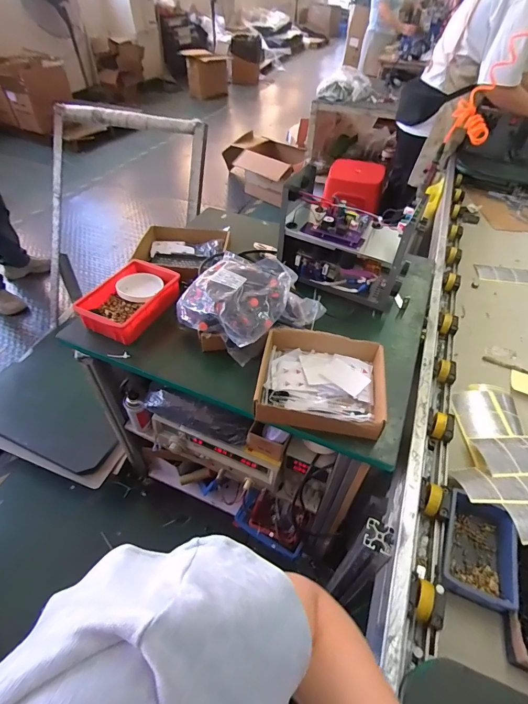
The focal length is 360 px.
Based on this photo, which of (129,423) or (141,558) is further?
(129,423)

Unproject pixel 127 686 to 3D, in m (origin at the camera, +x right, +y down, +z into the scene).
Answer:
(-0.051, 0.126, 0.137)

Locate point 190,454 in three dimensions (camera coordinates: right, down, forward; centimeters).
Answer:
(-18.7, 26.2, 93.3)

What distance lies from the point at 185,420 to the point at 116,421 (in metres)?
0.350

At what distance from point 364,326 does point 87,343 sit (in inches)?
24.06

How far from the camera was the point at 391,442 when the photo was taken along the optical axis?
0.611 m

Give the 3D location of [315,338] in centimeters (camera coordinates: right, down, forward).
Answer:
(10.1, -2.6, 71.3)

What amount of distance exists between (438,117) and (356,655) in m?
1.924

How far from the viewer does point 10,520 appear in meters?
1.278

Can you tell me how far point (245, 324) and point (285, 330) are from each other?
8.2cm

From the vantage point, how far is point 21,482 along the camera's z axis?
4.408ft

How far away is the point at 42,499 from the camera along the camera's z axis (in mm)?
1332

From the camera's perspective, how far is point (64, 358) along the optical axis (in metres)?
1.406

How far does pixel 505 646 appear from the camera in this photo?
1.595ft

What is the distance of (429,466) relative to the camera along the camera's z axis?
2.126 feet

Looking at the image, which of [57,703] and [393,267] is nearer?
[57,703]

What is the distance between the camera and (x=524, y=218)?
4.561 ft

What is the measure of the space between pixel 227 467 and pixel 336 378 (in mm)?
401

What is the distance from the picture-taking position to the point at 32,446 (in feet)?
4.238

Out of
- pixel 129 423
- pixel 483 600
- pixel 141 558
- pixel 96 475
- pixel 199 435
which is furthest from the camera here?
pixel 96 475

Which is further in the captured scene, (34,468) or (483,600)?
(34,468)

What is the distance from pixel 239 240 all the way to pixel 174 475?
812 mm

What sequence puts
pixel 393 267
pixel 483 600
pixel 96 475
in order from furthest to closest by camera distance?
pixel 96 475 > pixel 393 267 > pixel 483 600
